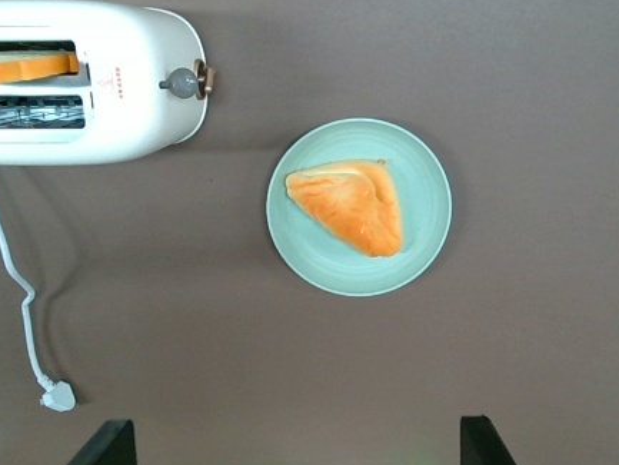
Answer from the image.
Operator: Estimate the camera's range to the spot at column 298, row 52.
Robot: 0.568 meters.
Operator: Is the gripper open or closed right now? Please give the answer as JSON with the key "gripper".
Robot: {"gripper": "open"}
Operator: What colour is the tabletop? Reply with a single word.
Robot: Brown
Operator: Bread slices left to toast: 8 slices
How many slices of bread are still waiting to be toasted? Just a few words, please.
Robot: 8 slices
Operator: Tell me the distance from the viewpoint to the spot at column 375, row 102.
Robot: 0.577 meters.
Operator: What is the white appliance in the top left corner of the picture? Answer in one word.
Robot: Toaster
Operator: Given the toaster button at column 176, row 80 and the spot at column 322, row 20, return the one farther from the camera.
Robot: The spot at column 322, row 20.
